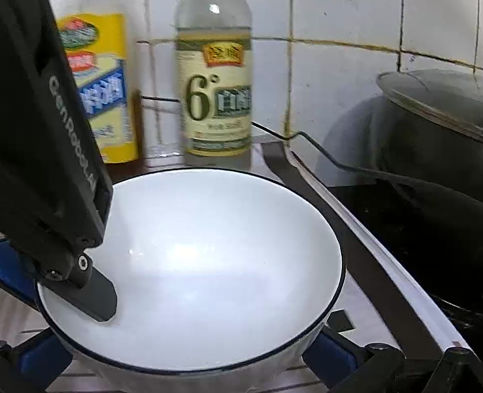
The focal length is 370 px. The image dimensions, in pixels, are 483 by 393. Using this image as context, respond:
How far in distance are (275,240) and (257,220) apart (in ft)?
0.041

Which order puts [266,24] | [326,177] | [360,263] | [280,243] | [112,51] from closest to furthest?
1. [280,243]
2. [360,263]
3. [112,51]
4. [266,24]
5. [326,177]

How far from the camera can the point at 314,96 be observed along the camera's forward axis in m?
0.422

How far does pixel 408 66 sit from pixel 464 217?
0.269 metres

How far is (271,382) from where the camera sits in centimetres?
16.1

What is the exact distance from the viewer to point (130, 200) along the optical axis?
163 mm

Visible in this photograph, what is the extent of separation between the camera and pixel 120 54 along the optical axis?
27.3 centimetres

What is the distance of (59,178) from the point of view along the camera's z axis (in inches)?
3.11

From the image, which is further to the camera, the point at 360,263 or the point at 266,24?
the point at 266,24

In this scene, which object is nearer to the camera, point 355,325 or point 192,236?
point 192,236

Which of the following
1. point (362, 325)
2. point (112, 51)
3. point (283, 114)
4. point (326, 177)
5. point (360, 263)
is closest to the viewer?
point (362, 325)

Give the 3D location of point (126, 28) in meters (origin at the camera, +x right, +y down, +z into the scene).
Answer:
(-0.090, -0.141, 0.274)

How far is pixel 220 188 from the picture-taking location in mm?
171

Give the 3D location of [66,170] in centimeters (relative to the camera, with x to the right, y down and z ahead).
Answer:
(-4.0, -0.7, 7.8)

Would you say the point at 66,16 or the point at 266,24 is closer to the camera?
the point at 66,16

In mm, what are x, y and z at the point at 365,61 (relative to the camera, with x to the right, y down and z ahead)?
(155, -167, 416)

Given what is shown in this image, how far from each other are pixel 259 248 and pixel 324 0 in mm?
338

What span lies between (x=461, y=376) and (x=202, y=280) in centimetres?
11.4

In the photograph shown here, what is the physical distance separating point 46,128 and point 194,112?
248 millimetres

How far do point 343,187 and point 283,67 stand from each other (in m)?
0.169

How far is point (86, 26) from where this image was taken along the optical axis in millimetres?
256

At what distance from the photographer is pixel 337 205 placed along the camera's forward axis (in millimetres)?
317

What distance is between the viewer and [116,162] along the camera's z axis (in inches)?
12.21
